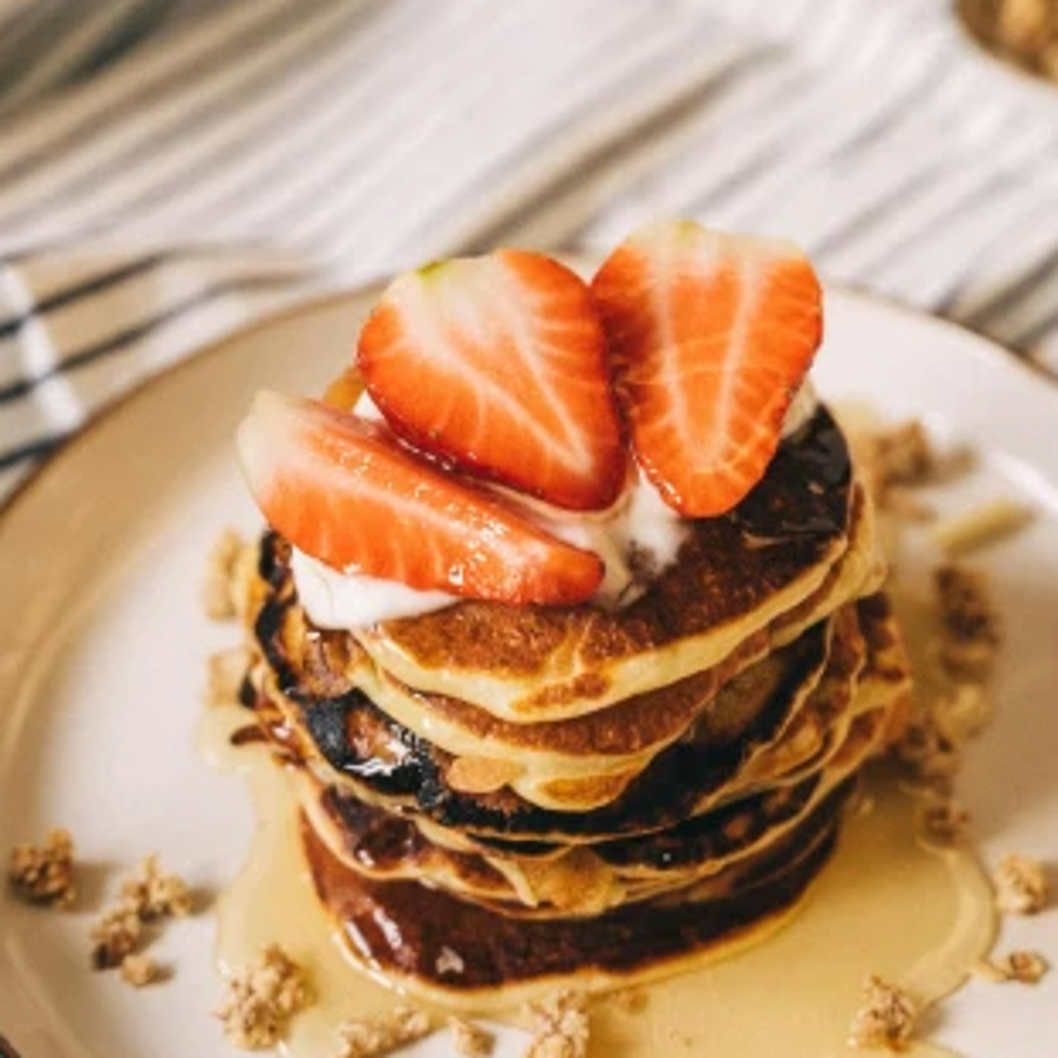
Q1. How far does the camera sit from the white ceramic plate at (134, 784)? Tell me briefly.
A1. Close to 61.6 cm.

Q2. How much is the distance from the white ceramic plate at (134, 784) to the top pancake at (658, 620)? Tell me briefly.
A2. Looks like 10.6 cm.

